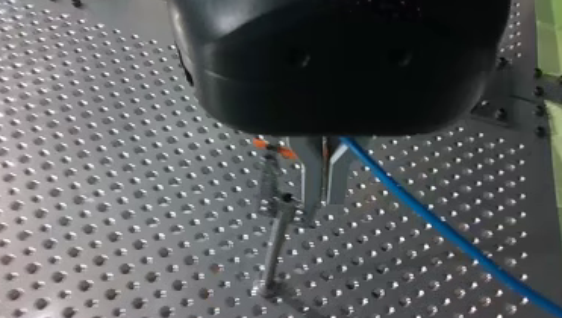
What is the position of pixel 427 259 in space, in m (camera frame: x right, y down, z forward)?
(0.116, 0.080, 0.361)

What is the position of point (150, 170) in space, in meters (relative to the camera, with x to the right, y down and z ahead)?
(-0.108, 0.010, 0.384)

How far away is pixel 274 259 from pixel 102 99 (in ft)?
0.791

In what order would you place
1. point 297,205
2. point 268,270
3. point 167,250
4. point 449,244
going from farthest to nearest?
1. point 449,244
2. point 167,250
3. point 268,270
4. point 297,205

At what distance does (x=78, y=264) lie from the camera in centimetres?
33.0

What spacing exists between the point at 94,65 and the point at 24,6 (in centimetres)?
11.9

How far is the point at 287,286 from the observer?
336 mm

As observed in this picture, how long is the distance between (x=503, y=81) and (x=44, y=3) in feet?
1.621

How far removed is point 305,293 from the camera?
33.5cm

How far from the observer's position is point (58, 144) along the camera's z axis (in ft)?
1.280

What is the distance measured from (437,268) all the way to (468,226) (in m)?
0.053

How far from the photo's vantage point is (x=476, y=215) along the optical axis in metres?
0.390

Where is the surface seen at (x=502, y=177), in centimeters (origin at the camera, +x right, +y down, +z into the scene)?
(20.2, 1.7, 41.8)

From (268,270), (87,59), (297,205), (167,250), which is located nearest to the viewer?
(297,205)

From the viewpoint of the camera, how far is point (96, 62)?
0.451 metres

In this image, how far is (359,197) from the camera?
0.389m

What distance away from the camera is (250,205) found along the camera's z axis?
0.373 m

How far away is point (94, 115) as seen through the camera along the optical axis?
0.412 meters

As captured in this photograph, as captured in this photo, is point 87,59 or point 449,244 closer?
point 449,244

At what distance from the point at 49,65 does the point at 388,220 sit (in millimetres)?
344

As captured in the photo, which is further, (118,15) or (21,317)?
(118,15)

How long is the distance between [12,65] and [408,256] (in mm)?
397

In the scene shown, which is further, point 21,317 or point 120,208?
point 120,208
